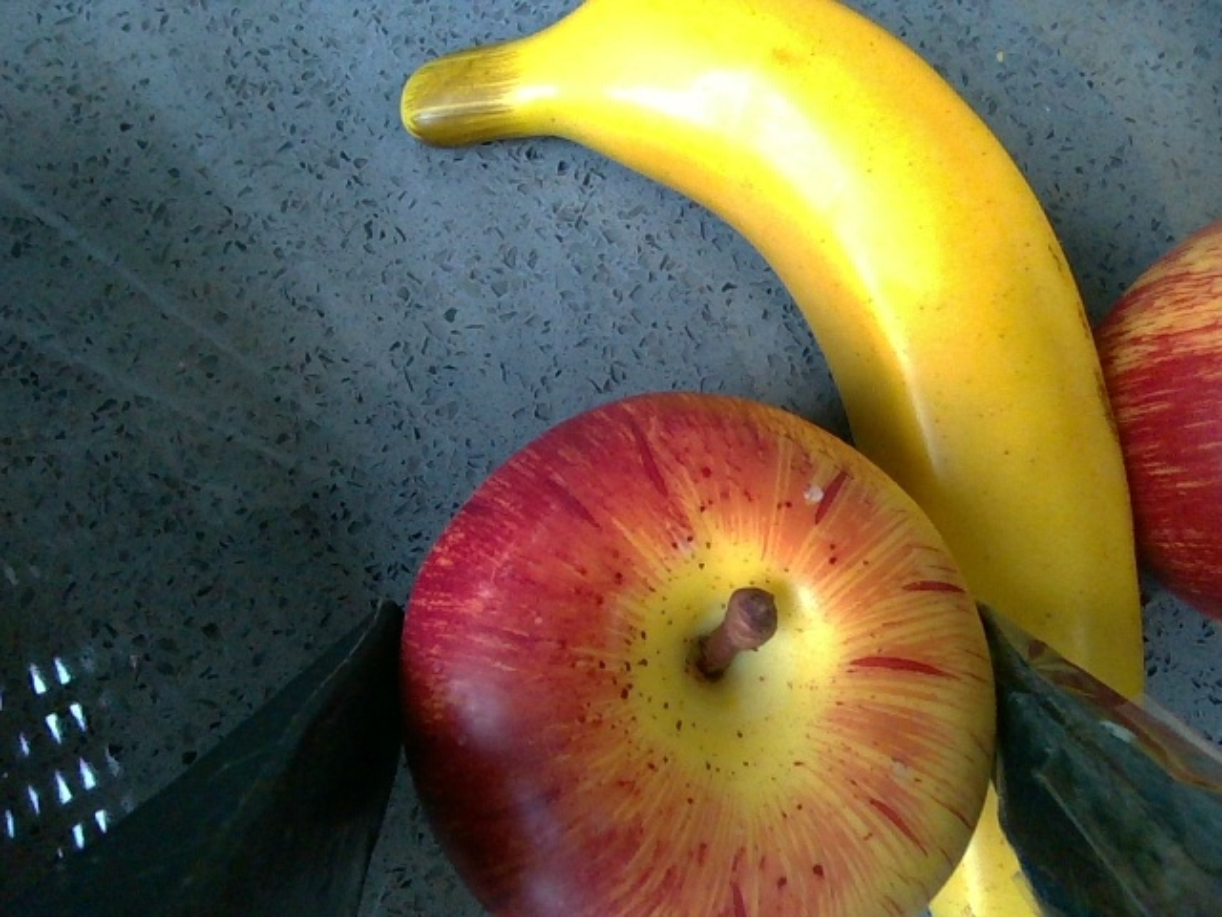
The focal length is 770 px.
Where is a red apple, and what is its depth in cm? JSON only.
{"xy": [604, 772], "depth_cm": 7.4}
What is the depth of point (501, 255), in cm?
15.0
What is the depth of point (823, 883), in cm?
7.3
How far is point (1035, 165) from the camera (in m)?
0.166
